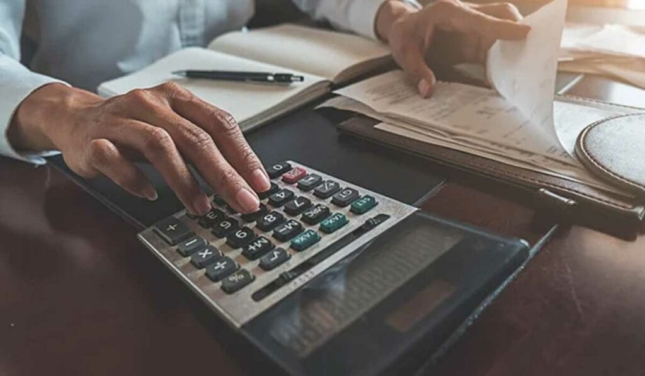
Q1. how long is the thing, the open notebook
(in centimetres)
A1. 27.1

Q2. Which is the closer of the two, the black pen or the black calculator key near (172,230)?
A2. black calculator key

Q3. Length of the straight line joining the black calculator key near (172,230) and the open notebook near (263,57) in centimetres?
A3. 36.7

